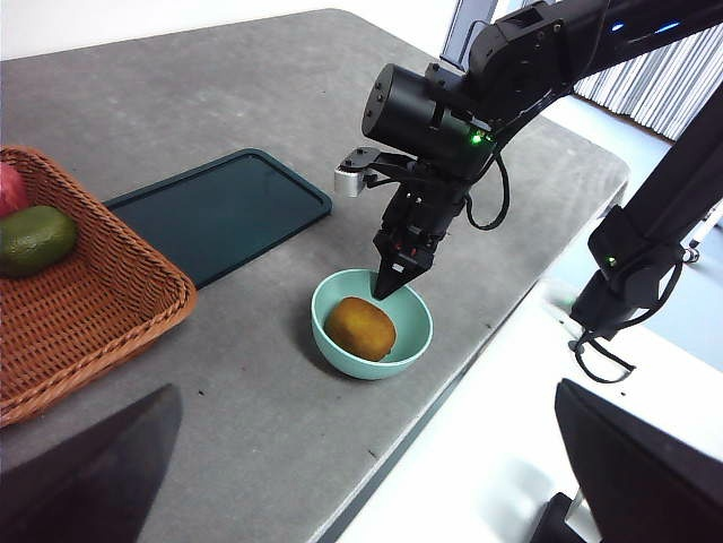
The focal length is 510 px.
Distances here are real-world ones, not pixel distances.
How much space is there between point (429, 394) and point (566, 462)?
139mm

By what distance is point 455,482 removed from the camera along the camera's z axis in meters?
0.443

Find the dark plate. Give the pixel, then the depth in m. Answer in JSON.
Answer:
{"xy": [218, 214], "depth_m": 0.617}

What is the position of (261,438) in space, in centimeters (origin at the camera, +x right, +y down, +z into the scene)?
(-9.1, 14.0, 43.3)

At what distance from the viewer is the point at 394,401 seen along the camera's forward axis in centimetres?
49.0

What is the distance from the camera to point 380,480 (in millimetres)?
433

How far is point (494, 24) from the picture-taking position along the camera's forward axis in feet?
1.262

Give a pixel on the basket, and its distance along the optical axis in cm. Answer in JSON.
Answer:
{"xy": [80, 307], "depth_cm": 47.4}

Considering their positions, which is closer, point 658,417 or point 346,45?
point 658,417

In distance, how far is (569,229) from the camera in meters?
0.782

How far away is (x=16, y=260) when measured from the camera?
0.454 meters

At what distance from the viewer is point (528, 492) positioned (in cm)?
45.1

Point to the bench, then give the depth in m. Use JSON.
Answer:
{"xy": [171, 91], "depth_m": 0.797}

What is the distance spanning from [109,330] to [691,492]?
1.575 ft

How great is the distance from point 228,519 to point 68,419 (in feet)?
0.496

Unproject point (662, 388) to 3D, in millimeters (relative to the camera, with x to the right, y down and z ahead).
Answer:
(327, 130, 577)

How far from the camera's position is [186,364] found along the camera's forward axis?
0.465 metres

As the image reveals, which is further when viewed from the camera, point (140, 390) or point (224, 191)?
point (224, 191)

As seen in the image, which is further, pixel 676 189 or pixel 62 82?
pixel 62 82

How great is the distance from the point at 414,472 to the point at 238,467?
14.7 cm
